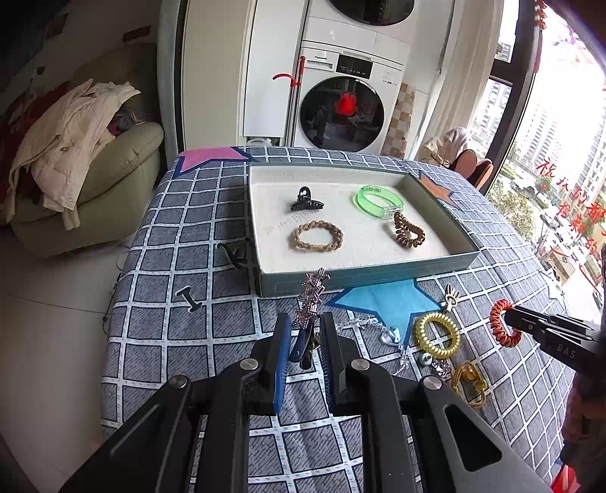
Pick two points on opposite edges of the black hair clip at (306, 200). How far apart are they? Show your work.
Real size ≈ 3.2 cm
Edge pixels: (305, 186), (307, 210)
Apparent size = sqrt((307 - 305)^2 + (210 - 186)^2) = 24 px
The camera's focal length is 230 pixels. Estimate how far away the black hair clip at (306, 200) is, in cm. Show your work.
Depth = focal length * real size / apparent size = 230 * 3.2 / 24 = 30.7 cm
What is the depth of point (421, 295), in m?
0.241
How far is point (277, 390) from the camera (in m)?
0.066
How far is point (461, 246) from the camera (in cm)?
29.4
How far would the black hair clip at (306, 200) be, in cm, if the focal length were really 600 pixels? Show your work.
Depth = focal length * real size / apparent size = 600 * 3.2 / 24 = 80.0 cm
